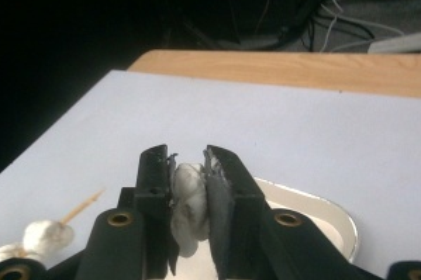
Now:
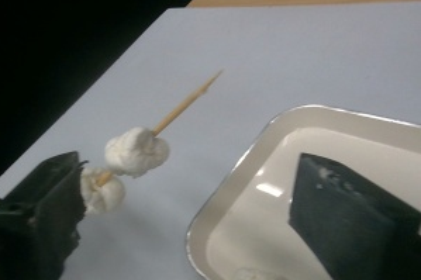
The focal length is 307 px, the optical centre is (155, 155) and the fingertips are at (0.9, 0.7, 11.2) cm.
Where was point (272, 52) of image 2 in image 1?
[191, 118]
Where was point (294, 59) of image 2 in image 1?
[207, 126]
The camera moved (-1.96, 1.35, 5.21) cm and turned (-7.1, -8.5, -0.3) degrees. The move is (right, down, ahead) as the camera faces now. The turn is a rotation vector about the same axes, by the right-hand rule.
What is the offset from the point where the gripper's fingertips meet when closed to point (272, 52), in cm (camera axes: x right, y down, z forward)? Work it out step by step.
Same point in image 1: (191, 118)
Lens distortion: small
Without the rotation = (191, 118) rotated by (7.1, 8.5, 0.3) degrees = (240, 77)
Shift in x = 240 − 272 = -32 px
Pixels from centre = 240 − 155 = 85 px
Depth = (focal length × move right − pixels from centre × move ahead) ÷ shift = (307 × (-1.96) − 85 × 5.21) ÷ (-32) = (-601.72 − 442.85) ÷ (-32) = -1044.57 ÷ (-32) = 32.6 cm
Right of the camera = (x − centre x) × depth ÷ focal length = (272 − 155) × 32.6 ÷ 307 = 12.4 cm
Down from the camera = (y − centre y) × depth ÷ focal length = (52 − 155) × 32.6 ÷ 307 = -10.9 cm
From the fingertips = (right, down, depth) − fingertips = (12.4, -10.9, 32.6) − (0.9, 0.7, 11.2) = (11.5, -11.6, 21.4) cm
Between the fingers? no
